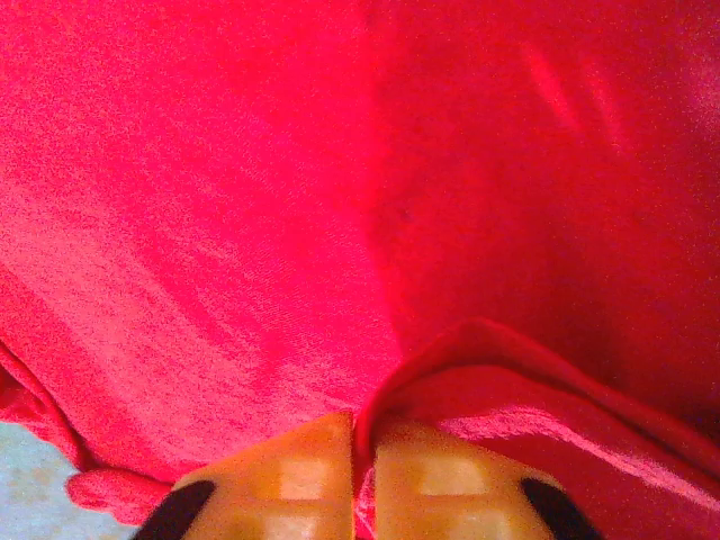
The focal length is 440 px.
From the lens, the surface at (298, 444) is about 3 in away.
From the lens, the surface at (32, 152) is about 6 in away.
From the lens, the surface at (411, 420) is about 3 in away.
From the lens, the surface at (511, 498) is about 2 in away.
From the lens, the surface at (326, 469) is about 3 in away.
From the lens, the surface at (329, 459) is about 3 in away.
